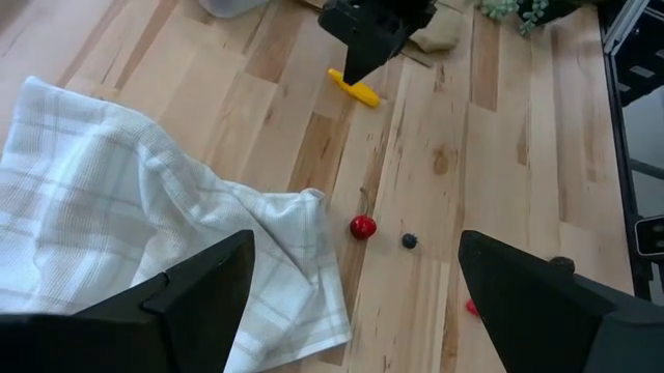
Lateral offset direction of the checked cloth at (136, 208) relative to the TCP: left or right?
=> left
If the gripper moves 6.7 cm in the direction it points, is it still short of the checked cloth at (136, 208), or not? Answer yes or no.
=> yes
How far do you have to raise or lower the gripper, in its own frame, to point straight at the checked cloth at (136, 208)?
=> down 4.1 cm
